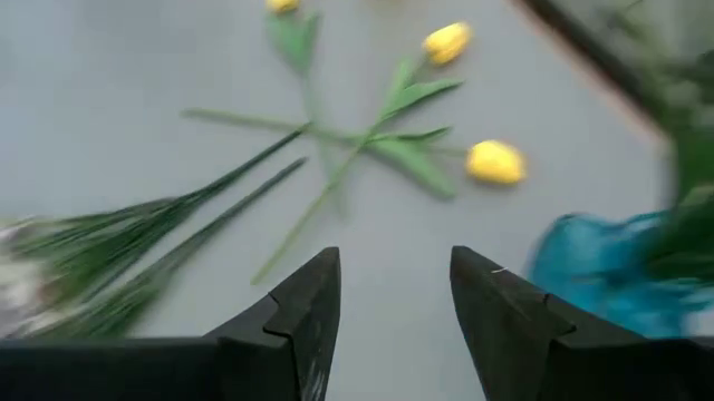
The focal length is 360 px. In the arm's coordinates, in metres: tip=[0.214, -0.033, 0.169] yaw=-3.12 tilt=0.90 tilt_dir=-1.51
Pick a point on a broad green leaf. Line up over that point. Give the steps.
Broad green leaf: pixel (403, 152)
Spot straight below the gripper: (386, 352)
Offset right in the image ≈ 0.020 m
Offset up in the image ≈ 0.168 m
Image right, in the arm's axes = (cos(yaw), sin(yaw)) = (cos(-3.12), sin(-3.12)) = (-1.000, -0.022)
Image up, in the arm's axes = (-sin(yaw), cos(yaw)) = (0.022, -1.000)
Move = offset right * image right + offset up * image up = 0.020 * (-1.000, -0.022) + 0.168 * (0.022, -1.000) = (-0.016, -0.168) m
Goal = tip + move = (0.214, -0.033) + (-0.016, -0.168) = (0.198, -0.201) m
Length of the move = sqrt((-0.016)^2 + (-0.168)^2) = 0.169 m
Lined up already (within 0.02 m)? 0.169 >= 0.02, so no
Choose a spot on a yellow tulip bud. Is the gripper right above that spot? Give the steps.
Yellow tulip bud: pixel (494, 162)
Spot straight below the gripper: (386, 352)
Offset right in the image ≈ 0.095 m
Offset up in the image ≈ 0.147 m
Image right, in the arm's axes = (cos(yaw), sin(yaw)) = (cos(-3.12), sin(-3.12)) = (-1.000, -0.022)
Image up, in the arm's axes = (-sin(yaw), cos(yaw)) = (0.022, -1.000)
Move = offset right * image right + offset up * image up = 0.095 * (-1.000, -0.022) + 0.147 * (0.022, -1.000) = (-0.092, -0.149) m
Goal = tip + move = (0.214, -0.033) + (-0.092, -0.149) = (0.122, -0.182) m
Length of the move = sqrt((-0.092)^2 + (-0.149)^2) = 0.175 m
Lined up (within 0.02 m)? 0.175 >= 0.02, so no
